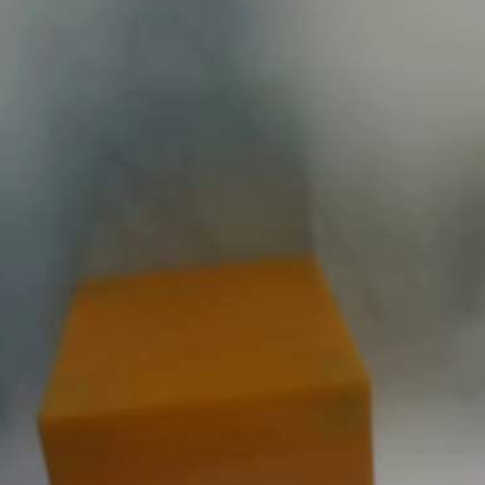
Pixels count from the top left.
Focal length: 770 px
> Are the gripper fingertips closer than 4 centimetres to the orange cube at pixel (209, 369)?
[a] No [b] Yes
[b] Yes
